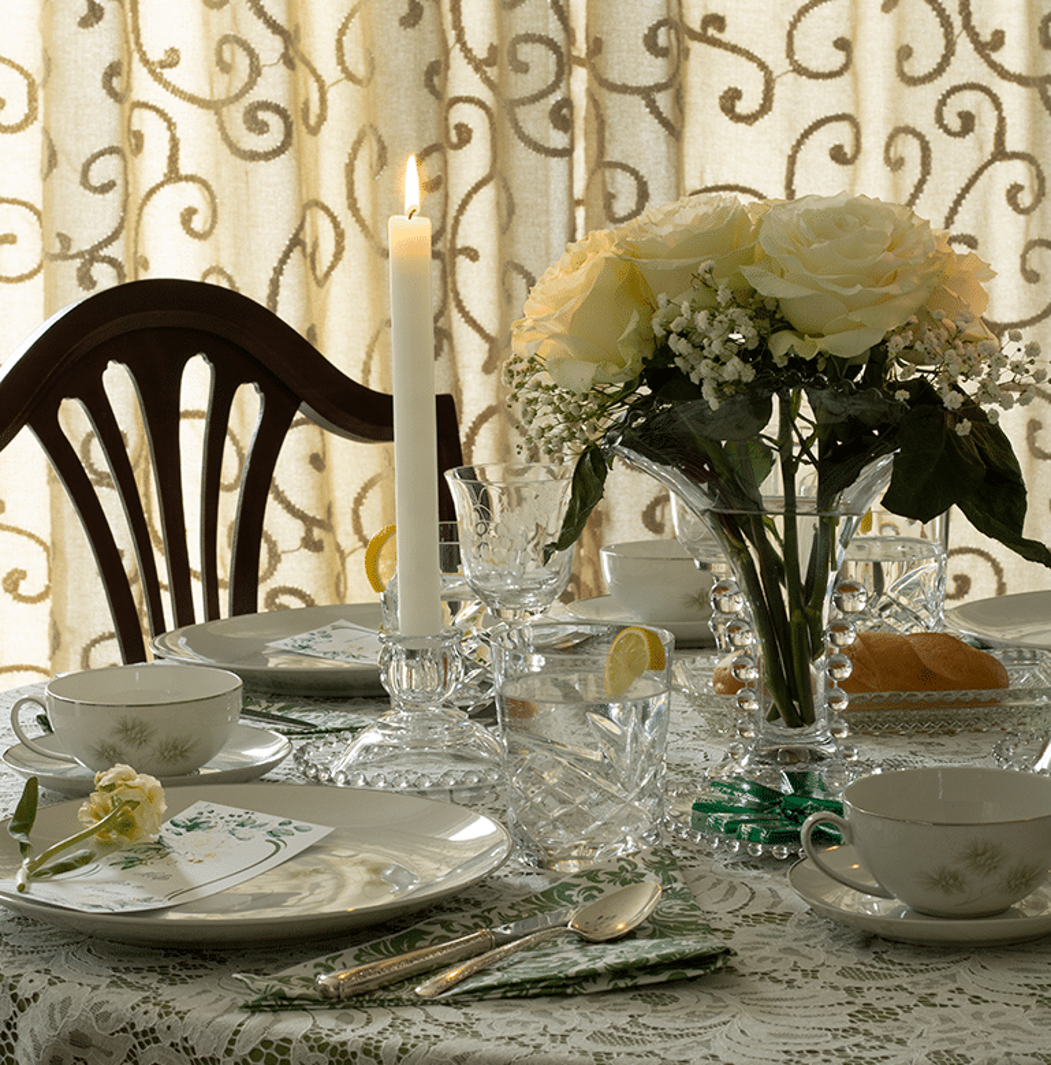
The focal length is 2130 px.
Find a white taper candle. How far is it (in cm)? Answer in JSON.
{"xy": [416, 419], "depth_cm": 118.7}
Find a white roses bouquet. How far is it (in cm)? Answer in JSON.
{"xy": [779, 383], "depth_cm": 112.4}
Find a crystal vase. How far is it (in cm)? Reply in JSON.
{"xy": [779, 610], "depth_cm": 117.7}
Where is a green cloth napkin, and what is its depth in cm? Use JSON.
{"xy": [536, 964], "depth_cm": 94.3}
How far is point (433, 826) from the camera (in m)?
1.090
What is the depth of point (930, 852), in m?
0.960
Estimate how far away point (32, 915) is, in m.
0.972
